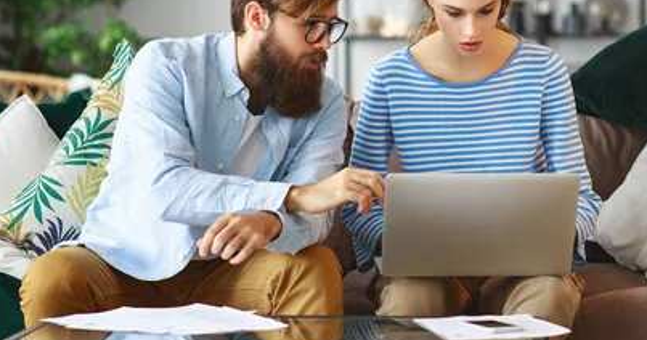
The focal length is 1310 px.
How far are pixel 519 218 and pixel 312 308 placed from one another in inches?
15.3

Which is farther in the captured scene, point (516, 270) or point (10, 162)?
point (10, 162)

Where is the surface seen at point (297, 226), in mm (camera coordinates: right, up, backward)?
(-46, -102, -2341)

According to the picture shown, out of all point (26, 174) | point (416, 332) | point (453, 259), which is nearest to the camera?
point (416, 332)

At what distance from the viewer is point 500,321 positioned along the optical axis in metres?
1.98

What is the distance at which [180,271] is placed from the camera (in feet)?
8.09

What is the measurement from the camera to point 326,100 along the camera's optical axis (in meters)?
2.56

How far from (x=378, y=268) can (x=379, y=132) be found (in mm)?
295

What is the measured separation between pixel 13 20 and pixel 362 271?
4045mm

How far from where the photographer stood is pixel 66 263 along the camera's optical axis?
2.31 m

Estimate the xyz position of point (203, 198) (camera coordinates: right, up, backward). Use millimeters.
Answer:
(-214, -50, -2331)

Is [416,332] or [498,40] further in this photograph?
[498,40]

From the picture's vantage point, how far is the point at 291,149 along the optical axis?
2528mm

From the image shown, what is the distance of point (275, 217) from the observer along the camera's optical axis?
230 cm

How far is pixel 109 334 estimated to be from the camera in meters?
1.91

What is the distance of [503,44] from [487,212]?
1.83ft

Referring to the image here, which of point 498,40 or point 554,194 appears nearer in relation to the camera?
point 554,194

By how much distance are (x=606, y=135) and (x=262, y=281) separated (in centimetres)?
113

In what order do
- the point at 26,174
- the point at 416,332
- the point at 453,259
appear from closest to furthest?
the point at 416,332, the point at 453,259, the point at 26,174

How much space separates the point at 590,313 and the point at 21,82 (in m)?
3.15

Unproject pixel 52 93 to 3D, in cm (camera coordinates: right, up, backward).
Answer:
(-111, 31, -537)

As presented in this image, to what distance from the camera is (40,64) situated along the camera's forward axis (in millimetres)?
6367

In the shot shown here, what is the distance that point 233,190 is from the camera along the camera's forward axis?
2324mm
